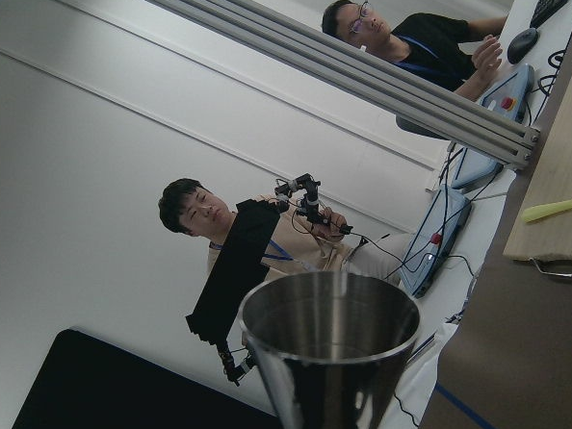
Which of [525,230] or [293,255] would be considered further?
[293,255]

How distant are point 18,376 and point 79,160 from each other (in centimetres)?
124.1

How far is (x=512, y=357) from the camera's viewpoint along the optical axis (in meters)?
0.534

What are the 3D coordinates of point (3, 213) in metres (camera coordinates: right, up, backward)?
(-1.592, 0.008, -2.546)

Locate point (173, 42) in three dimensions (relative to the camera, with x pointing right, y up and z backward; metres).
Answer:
(-0.666, 1.021, -2.685)

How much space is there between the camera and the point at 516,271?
60.5cm

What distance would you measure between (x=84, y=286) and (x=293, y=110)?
1570mm

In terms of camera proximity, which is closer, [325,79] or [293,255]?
[325,79]

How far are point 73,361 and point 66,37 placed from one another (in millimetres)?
1853

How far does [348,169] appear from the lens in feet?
8.831

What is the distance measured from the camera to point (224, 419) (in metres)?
2.421

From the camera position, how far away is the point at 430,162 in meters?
2.712

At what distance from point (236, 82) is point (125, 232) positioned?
109.2cm

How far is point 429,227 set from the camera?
1.244m

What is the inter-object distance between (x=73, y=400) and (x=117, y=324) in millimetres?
448

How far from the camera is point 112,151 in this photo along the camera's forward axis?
261.1cm

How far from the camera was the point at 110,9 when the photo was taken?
2.689 m

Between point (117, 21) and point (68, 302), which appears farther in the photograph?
point (117, 21)

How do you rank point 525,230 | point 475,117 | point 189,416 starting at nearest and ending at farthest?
point 525,230
point 475,117
point 189,416

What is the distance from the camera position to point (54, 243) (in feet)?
8.332

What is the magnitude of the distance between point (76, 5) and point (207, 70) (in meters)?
0.856

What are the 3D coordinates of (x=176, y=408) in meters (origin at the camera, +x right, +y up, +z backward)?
(-0.590, -1.050, -2.419)

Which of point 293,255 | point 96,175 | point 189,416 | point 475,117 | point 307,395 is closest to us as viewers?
point 307,395
